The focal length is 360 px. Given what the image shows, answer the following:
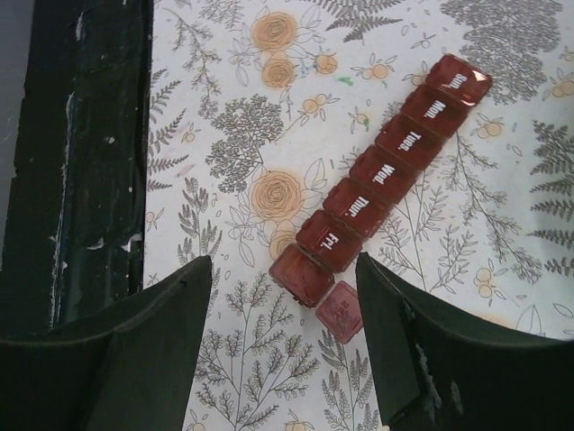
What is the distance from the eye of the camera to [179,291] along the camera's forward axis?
109mm

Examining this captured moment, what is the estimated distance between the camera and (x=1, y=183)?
0.316 metres

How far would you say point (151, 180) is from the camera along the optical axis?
28.9 cm

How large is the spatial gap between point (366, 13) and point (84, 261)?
0.309 metres

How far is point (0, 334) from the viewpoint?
0.915 ft

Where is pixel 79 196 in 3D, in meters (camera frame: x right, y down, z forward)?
(-0.177, -0.017, 0.301)

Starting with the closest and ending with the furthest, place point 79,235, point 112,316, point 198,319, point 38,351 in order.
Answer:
point 38,351, point 112,316, point 198,319, point 79,235

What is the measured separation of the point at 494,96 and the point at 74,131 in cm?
34.8

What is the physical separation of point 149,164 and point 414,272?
8.80 inches

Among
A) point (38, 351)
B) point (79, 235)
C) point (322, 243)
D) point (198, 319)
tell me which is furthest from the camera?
point (79, 235)

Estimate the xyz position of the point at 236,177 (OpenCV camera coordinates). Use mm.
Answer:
(-39, -30, 278)

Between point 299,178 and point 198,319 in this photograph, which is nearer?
point 198,319

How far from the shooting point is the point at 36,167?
0.313 meters

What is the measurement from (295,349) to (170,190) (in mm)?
155

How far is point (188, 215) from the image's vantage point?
27.7cm

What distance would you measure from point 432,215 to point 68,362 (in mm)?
236

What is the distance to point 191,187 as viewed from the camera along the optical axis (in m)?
0.282

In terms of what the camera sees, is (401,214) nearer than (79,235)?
Yes

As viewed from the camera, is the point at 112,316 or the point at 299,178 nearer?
the point at 112,316

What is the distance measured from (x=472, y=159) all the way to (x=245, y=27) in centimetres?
21.8

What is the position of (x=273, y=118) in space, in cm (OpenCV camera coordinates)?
(-1.1, -7.7, 28.4)

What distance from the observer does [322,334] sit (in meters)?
0.240

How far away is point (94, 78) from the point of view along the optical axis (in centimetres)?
32.7
